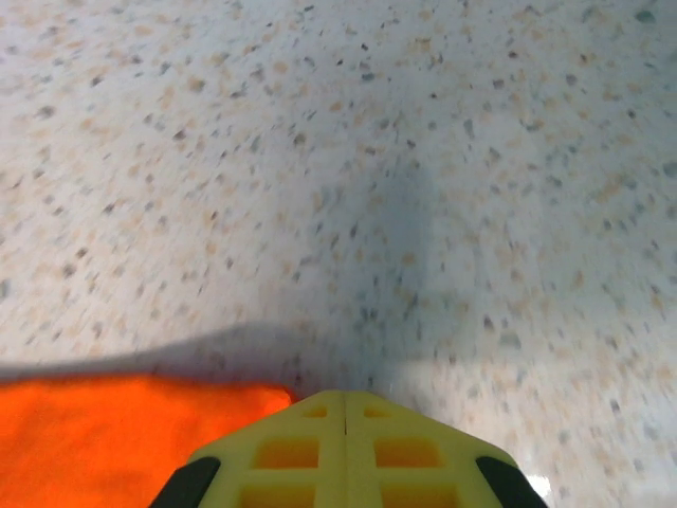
depth to point 581,93 ... 9.5 centimeters
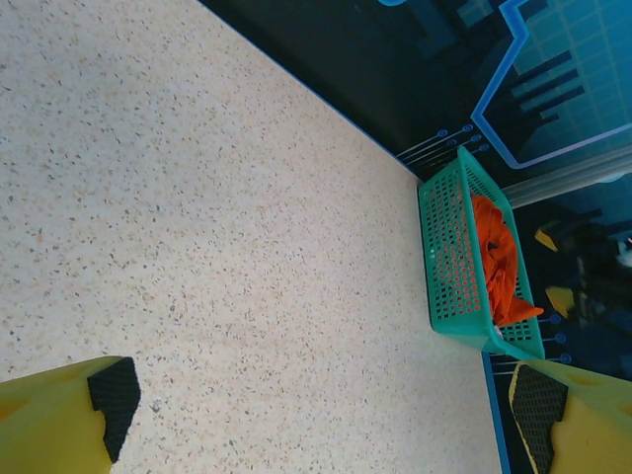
depth to point 556,424 ... 7.7 centimeters
